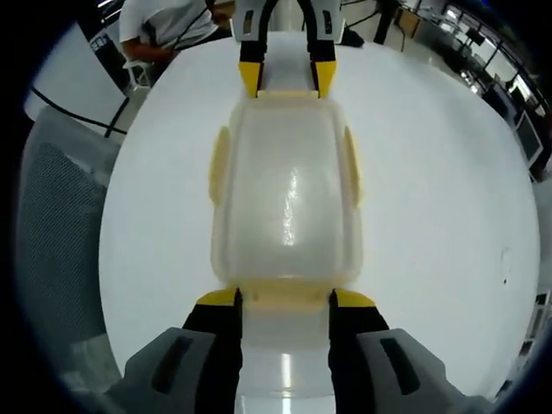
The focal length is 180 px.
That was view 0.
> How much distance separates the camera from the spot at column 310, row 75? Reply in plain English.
In camera coordinates, the spot at column 310, row 75 has a depth of 18.4 centimetres.
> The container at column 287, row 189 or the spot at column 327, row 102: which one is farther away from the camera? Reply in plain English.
Of the pair the container at column 287, row 189 and the spot at column 327, row 102, the one farther out is the spot at column 327, row 102.
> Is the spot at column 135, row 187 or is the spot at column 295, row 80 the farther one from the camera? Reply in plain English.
In terms of distance to the camera, between the spot at column 135, row 187 and the spot at column 295, row 80 the larger belongs to the spot at column 295, row 80.
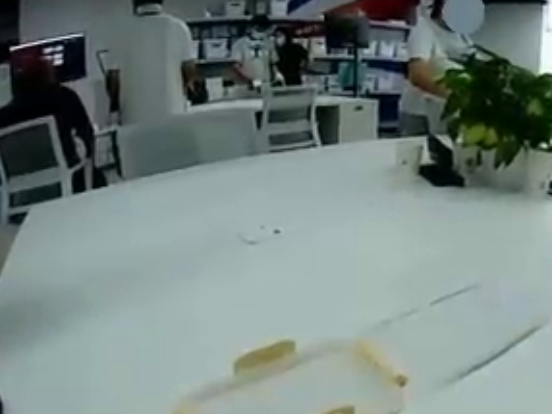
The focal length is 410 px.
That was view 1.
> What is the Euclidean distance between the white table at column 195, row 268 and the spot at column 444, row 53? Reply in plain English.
The spot at column 444, row 53 lies at a distance from the white table at column 195, row 268 of about 160.5 centimetres.
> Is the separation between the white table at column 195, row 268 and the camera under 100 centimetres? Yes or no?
yes
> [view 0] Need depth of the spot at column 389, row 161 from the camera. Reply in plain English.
The camera sees the spot at column 389, row 161 at a depth of 14.8 centimetres.
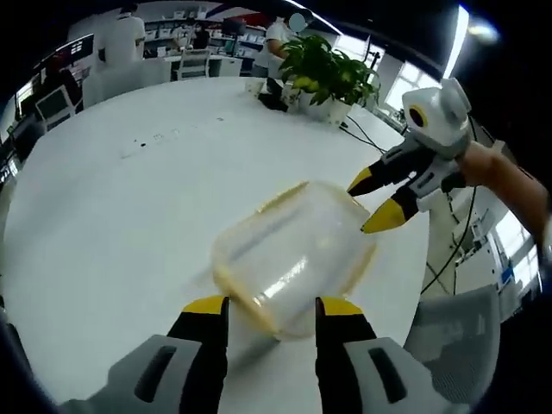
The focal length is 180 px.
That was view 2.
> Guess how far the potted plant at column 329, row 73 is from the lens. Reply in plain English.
The potted plant at column 329, row 73 is at a depth of 44.3 centimetres.
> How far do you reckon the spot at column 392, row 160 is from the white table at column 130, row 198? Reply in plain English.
The white table at column 130, row 198 lies at a distance from the spot at column 392, row 160 of about 36.2 centimetres.
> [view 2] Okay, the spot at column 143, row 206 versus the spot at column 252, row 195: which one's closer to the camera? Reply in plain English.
Of the spot at column 143, row 206 and the spot at column 252, row 195, nearest the camera position is the spot at column 143, row 206.
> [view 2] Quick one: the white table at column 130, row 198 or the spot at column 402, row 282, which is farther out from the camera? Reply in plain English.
Out of the spot at column 402, row 282 and the white table at column 130, row 198, the one further from the camera is the spot at column 402, row 282.
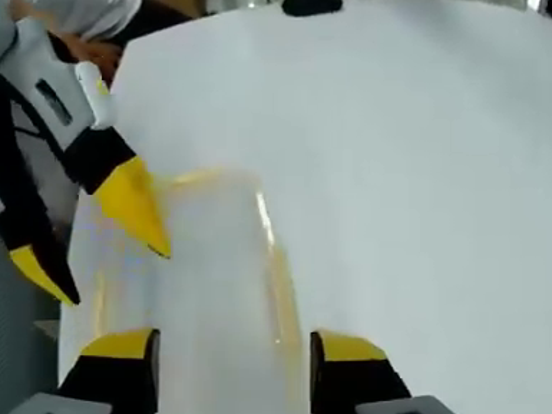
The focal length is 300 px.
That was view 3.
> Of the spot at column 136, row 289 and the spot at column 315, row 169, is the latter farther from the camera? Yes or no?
yes
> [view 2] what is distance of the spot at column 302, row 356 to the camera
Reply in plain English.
Looking through the camera, the spot at column 302, row 356 is about 15.1 centimetres away.
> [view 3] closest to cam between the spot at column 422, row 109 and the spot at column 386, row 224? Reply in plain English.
Between the spot at column 422, row 109 and the spot at column 386, row 224, the one closer to the camera is the spot at column 386, row 224.
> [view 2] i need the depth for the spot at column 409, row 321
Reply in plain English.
Along the camera's viewing axis, the spot at column 409, row 321 is 20.1 centimetres out.
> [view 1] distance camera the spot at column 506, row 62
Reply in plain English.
The spot at column 506, row 62 sits 80.6 centimetres from the camera.
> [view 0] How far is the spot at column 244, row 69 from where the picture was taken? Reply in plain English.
The depth of the spot at column 244, row 69 is 13.1 centimetres.
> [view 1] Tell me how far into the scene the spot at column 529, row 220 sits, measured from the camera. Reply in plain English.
Looking through the camera, the spot at column 529, row 220 is about 66.4 centimetres away.
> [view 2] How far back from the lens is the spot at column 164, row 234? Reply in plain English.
The range from the camera to the spot at column 164, row 234 is 19.6 centimetres.
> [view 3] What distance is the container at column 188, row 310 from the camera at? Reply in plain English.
The camera sees the container at column 188, row 310 at a depth of 22.0 centimetres.
